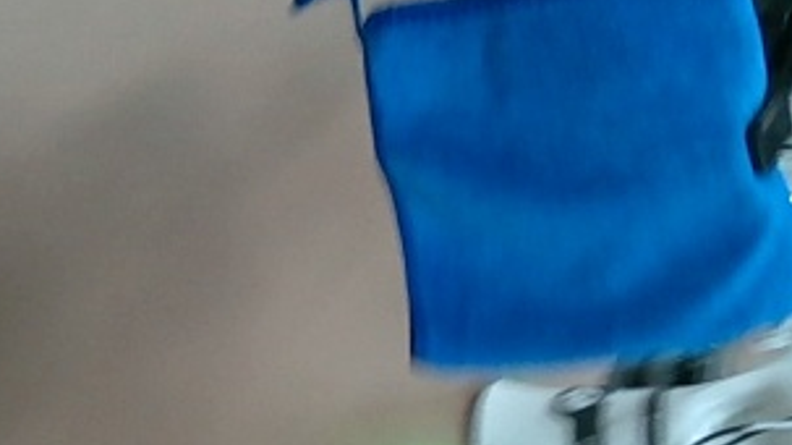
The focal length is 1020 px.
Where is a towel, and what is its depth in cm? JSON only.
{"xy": [586, 213], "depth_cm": 37.8}
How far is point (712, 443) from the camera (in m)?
1.010
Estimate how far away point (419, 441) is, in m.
1.020
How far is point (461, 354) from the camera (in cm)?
39.7
